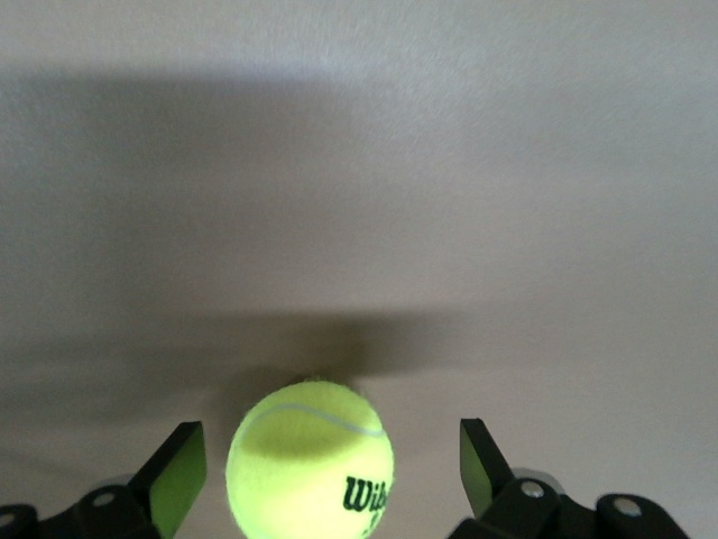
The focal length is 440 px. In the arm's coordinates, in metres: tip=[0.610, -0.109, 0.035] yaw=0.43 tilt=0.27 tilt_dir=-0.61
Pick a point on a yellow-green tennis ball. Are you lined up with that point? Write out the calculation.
Yellow-green tennis ball: at (310, 463)
Going straight down, the gripper lands at: (332, 429)
Gap right in the picture ≈ -0.009 m
Gap up in the picture ≈ -0.003 m
Picture right, in the arm's axes = (cos(yaw), sin(yaw)) = (cos(0.43), sin(0.43)) = (0.909, 0.417)
Picture up, in the arm's axes = (-sin(yaw), cos(yaw)) = (-0.417, 0.909)
Move = gap right * picture right + gap up * picture up = -0.009 * (0.909, 0.417) + (-0.003) * (-0.417, 0.909) = (-0.007, -0.006) m
Goal = tip + move = (0.610, -0.109) + (-0.007, -0.006) = (0.603, -0.115) m
Distance to move = sqrt((-0.007)^2 + (-0.006)^2) = 0.009 m
Lined up (within 0.02 m)? 0.009 < 0.02, so yes
